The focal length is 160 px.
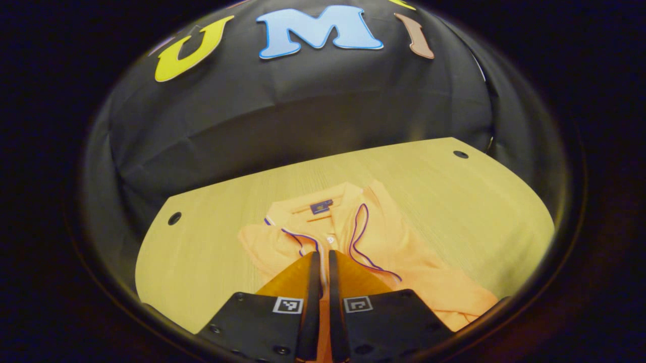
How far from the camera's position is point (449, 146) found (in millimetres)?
416

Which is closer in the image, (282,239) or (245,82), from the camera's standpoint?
(282,239)

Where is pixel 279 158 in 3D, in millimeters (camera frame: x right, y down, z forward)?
(-130, -89, 461)

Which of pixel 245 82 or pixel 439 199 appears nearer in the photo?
pixel 439 199

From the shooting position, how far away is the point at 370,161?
0.400m

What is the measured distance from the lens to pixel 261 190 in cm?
36.4

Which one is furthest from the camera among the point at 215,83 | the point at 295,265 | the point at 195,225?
the point at 215,83

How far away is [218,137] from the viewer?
39.5cm

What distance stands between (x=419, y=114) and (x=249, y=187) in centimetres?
59.3

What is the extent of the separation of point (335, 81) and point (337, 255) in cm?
46.0

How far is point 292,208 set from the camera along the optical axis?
0.925 feet

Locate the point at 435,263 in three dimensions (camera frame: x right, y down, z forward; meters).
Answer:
(0.128, 0.102, 0.129)

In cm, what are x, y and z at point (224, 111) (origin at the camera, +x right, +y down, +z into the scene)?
(-28.9, -24.4, 36.1)

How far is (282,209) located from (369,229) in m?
0.162

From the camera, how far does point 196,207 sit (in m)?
0.339

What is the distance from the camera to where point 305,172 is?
0.405 metres

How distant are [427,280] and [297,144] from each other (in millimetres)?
454

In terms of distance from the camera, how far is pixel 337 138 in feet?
1.488

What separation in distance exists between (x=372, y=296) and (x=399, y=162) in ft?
1.238

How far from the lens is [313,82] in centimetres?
36.0

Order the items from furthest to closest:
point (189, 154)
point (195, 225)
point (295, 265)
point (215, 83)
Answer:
point (189, 154), point (215, 83), point (195, 225), point (295, 265)

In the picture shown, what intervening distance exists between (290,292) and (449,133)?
29.11 inches

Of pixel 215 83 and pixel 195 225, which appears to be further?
pixel 215 83
